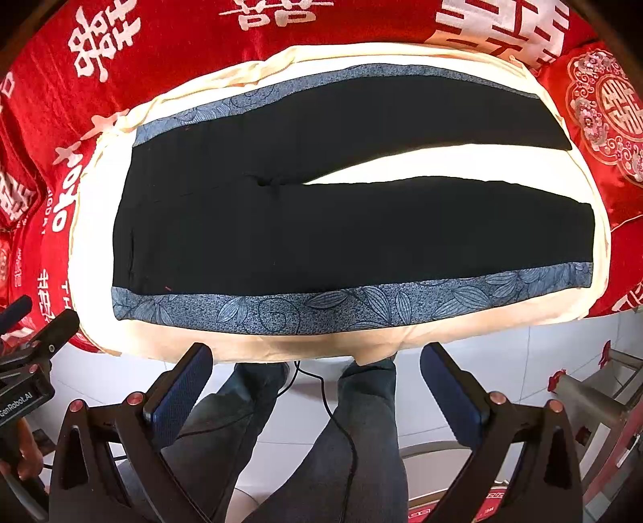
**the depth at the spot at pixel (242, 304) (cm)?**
29.7 cm

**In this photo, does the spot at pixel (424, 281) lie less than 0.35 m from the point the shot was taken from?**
Yes

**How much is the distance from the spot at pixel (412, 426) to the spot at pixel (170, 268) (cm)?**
94.0 cm

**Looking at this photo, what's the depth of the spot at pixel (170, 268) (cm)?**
29.9 cm

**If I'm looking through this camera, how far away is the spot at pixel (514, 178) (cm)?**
24.9 cm

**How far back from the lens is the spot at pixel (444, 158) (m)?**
0.270 m

